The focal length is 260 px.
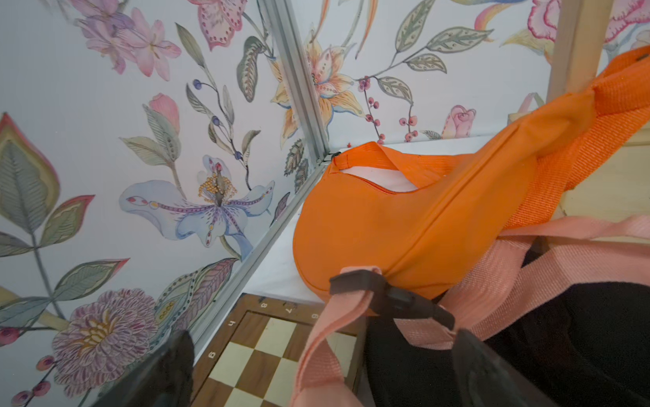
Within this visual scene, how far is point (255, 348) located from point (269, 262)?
4.85 inches

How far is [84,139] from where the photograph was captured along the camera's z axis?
24.3 cm

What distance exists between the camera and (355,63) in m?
0.475

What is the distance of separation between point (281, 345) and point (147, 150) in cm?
24.5

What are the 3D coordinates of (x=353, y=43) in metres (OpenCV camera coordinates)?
(0.051, -0.263, 0.457)

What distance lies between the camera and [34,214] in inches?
8.52

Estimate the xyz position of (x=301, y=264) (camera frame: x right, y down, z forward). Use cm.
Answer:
(-2.6, 6.1, 28.5)

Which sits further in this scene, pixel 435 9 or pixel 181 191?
pixel 435 9

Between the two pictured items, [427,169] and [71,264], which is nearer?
[71,264]

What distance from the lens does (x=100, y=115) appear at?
9.97 inches

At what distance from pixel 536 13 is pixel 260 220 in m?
0.489

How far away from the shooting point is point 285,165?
50.5 cm

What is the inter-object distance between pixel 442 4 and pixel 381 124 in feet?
0.648

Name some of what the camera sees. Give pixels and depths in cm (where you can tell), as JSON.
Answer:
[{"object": "chessboard", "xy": [250, 374], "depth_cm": 18.6}, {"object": "peach strap", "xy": [317, 359]}]

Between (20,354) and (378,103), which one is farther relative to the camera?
(378,103)

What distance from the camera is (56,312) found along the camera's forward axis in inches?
9.05

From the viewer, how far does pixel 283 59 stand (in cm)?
48.4

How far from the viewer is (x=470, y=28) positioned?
388 millimetres
